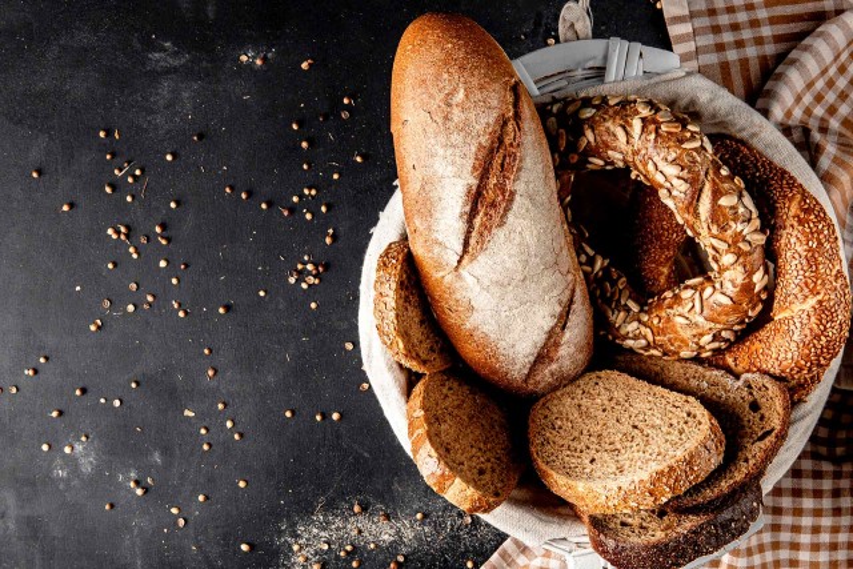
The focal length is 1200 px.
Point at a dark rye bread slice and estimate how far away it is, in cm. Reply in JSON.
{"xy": [621, 443], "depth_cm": 62.5}
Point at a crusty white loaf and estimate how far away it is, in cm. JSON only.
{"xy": [487, 209], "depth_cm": 58.6}
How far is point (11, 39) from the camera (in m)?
0.748
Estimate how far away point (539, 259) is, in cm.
59.6
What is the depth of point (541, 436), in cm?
63.4
